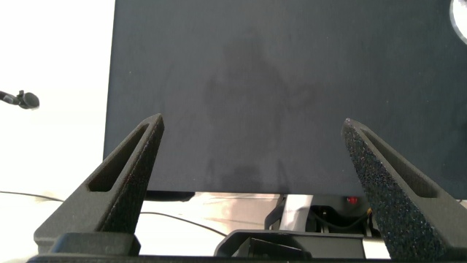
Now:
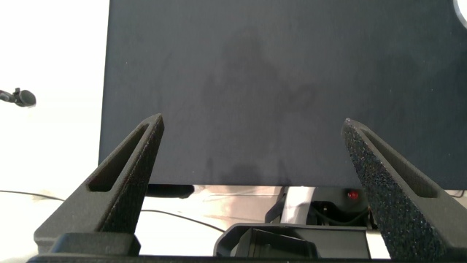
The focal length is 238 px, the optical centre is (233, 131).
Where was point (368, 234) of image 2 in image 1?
[364, 241]
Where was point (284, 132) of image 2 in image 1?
[283, 141]
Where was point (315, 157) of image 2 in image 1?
[313, 165]
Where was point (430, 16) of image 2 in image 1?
[426, 28]
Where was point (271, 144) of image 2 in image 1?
[270, 152]
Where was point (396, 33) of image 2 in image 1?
[394, 45]
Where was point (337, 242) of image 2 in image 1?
[334, 248]
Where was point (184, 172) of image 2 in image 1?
[185, 180]
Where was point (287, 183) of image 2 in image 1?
[285, 191]
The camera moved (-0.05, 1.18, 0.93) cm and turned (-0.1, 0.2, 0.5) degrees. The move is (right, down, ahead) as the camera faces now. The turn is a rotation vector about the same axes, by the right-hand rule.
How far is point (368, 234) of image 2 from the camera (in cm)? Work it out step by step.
In image 1: (364, 241)
Lens distortion: small
Without the rotation = (364, 241) rotated by (0.1, -0.2, -0.5) degrees = (364, 239)
Shift in y = 239 - 234 = 5 px, too small to triangulate
Estimated depth ~ 36.1 cm
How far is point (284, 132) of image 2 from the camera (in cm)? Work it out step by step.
In image 1: (283, 141)
Lens distortion: small
Without the rotation = (283, 141) rotated by (0.1, -0.2, -0.5) degrees = (282, 140)
Shift in y = 140 - 132 = 8 px, too small to triangulate
Estimated depth ~ 35.6 cm
